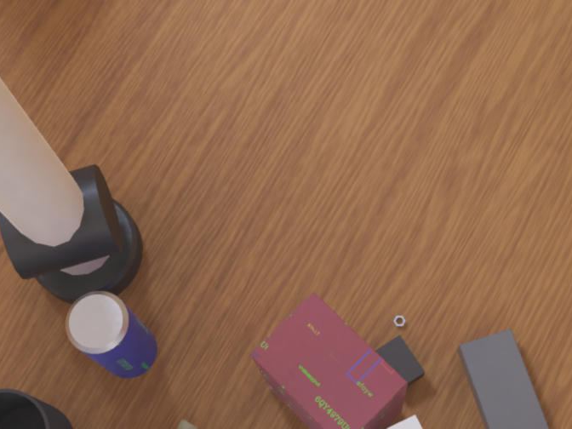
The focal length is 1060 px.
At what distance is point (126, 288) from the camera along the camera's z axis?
3.358 ft

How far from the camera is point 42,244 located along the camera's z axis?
90.4cm

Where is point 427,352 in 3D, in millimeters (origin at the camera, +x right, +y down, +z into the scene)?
(131, 128, 983)

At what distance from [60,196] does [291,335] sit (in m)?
0.214

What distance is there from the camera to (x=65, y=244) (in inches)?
35.75

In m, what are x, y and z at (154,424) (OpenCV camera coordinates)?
(-0.121, 0.194, 0.981)

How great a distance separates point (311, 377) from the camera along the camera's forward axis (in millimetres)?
814

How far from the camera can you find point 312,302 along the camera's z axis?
2.729ft

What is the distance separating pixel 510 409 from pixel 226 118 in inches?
15.60

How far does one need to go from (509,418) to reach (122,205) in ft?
1.342

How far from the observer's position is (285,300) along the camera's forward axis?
3.309 feet

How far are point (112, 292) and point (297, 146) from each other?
9.07 inches

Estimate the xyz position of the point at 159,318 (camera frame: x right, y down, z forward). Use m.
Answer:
(-0.120, 0.099, 1.012)

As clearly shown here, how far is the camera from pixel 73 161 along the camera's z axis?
42.09 inches

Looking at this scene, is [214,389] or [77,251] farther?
[214,389]

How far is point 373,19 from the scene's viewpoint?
3.586 ft

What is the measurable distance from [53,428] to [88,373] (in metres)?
0.095

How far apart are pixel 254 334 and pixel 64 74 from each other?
0.341 m

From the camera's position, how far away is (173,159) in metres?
1.061
